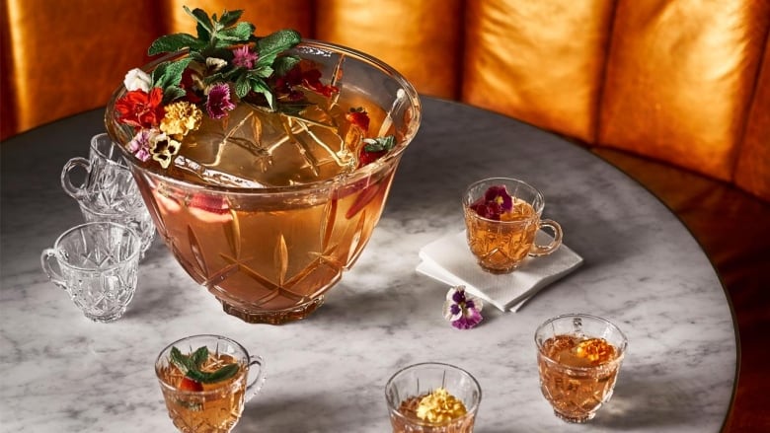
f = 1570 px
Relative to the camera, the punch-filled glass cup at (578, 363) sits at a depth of 1.29 m.
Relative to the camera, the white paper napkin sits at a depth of 1.42 m.
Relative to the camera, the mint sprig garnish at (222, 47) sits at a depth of 1.37 m.
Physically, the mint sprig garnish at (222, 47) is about 0.13 m in length.
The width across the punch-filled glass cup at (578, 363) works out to 0.09 m.
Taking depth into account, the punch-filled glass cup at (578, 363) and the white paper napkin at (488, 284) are 0.16 m apart.
